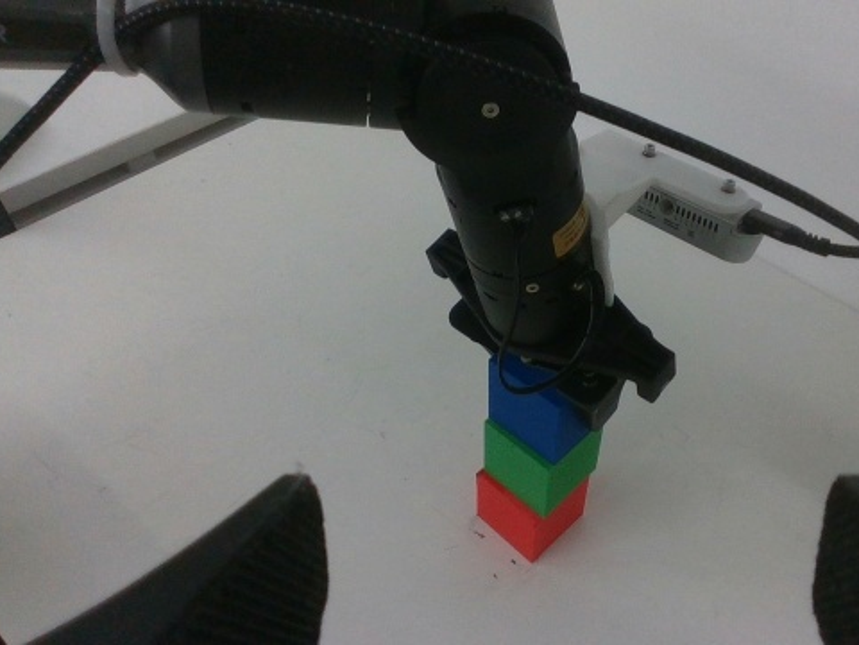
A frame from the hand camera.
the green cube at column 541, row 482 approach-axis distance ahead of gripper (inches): 11.6
